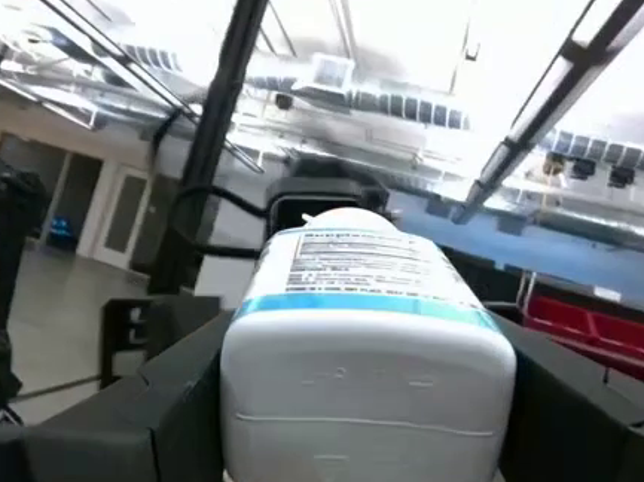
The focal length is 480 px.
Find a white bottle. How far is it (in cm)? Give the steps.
Location: (369, 362)
Endpoints: (222, 359), (513, 359)
Size in pixels = 513 − 222 = 291 px
Actual size ≈ 4.5 cm
Depth = focal length × actual size / size in pixels = 480 × 4.5 / 291 = 7.4 cm
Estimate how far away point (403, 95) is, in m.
3.558
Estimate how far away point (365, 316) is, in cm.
7.3
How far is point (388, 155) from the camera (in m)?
4.591
